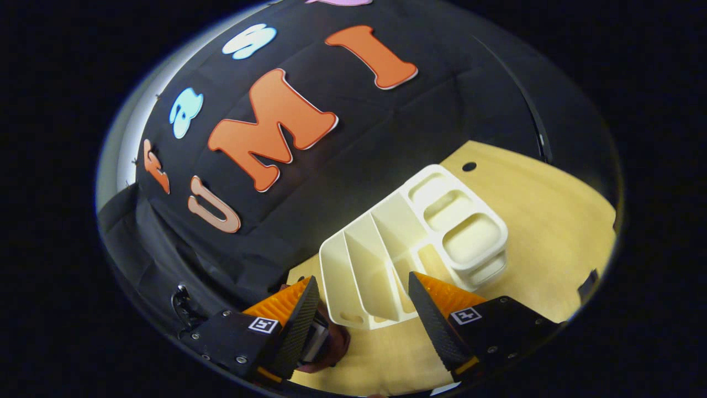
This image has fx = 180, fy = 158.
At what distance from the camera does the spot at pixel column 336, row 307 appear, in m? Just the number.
0.319

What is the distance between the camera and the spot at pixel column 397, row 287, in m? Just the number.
0.382

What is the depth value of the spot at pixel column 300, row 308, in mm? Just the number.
96

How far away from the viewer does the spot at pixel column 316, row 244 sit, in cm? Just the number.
74.2

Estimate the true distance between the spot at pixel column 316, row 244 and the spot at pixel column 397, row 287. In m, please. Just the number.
0.450

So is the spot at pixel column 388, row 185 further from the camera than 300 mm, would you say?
yes

